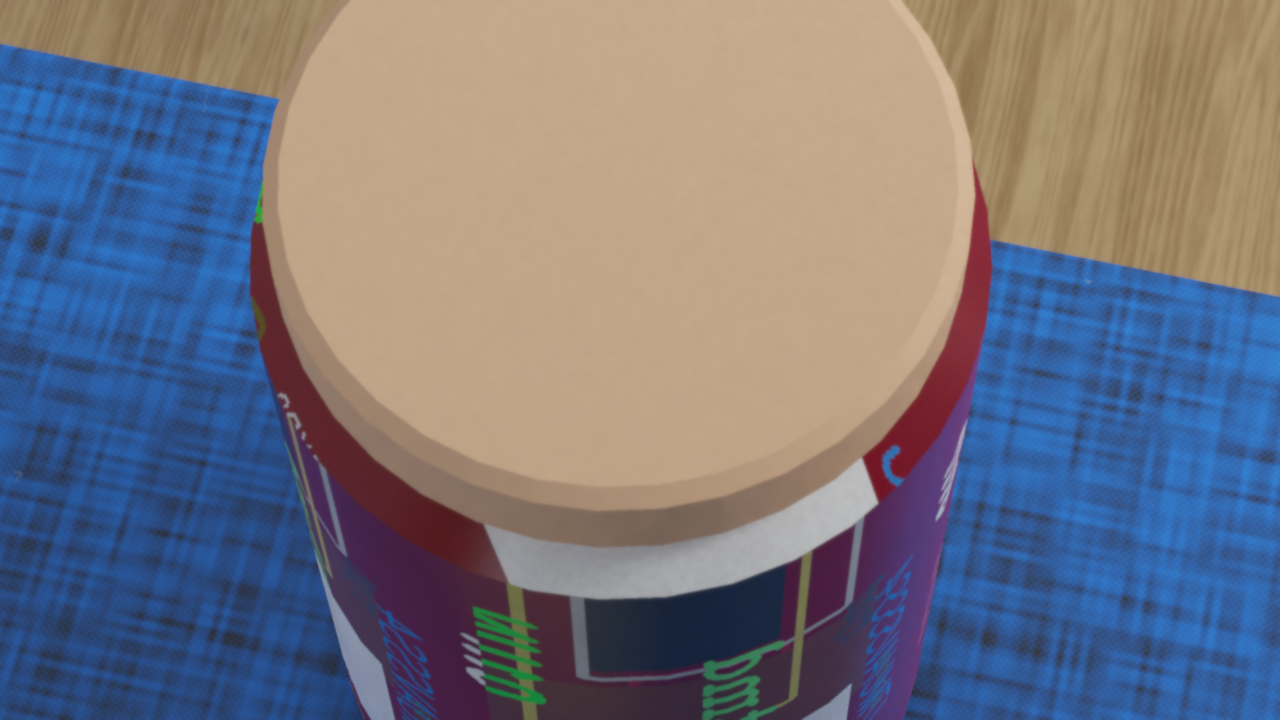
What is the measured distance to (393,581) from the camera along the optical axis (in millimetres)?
401

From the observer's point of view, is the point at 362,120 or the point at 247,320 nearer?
the point at 362,120

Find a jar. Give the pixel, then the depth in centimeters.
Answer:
(623,350), 36.9 centimeters

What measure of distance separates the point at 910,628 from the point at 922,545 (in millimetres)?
34

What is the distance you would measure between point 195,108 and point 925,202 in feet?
0.69

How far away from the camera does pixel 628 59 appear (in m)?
0.39

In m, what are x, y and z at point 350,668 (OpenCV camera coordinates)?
(-0.042, 0.044, 0.478)

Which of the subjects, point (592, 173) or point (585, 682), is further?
point (585, 682)

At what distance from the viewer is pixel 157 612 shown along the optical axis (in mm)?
519

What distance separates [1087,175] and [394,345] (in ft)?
3.64

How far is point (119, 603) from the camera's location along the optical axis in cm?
52.0

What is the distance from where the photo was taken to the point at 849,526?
38.2 centimetres

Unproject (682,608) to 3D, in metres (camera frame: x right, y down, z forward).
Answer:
(0.005, 0.029, 0.383)

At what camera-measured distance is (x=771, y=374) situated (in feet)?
1.21

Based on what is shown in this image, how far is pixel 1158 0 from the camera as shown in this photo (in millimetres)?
1491

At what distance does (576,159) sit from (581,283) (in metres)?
0.02

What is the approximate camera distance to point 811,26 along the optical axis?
1.268 ft
